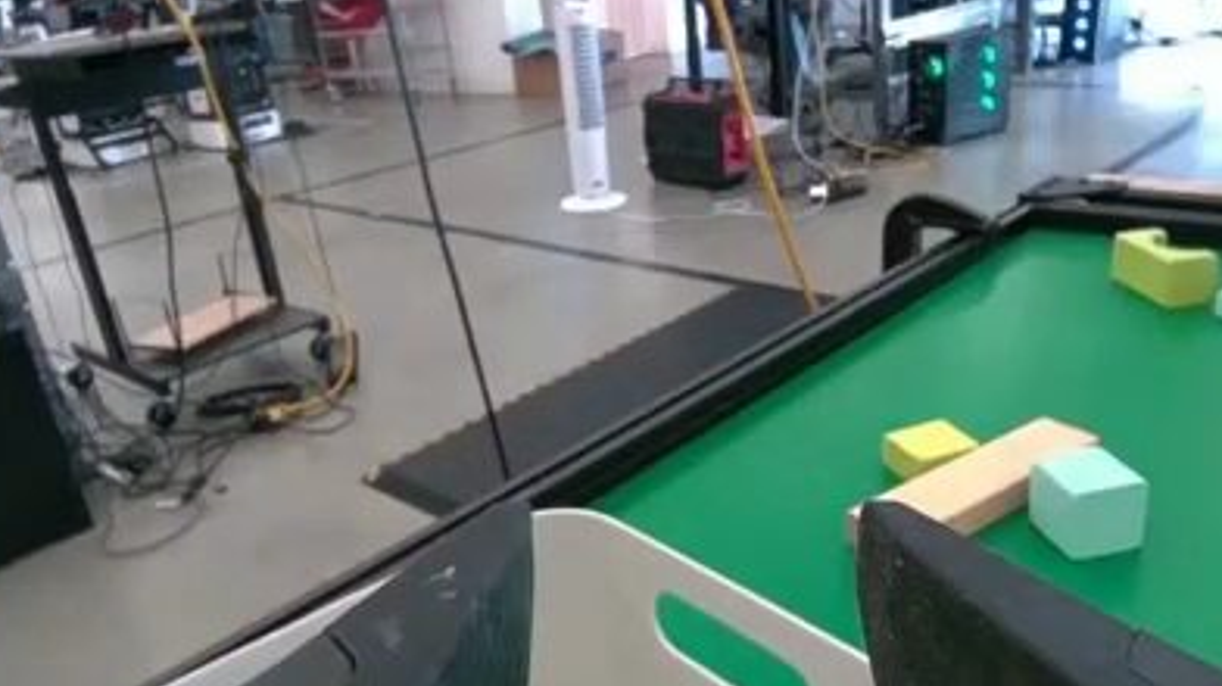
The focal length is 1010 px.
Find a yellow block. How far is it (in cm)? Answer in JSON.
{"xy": [1170, 272], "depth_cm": 58.1}
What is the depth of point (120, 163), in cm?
464.4
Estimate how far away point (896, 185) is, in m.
3.909
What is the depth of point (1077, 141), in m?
4.202
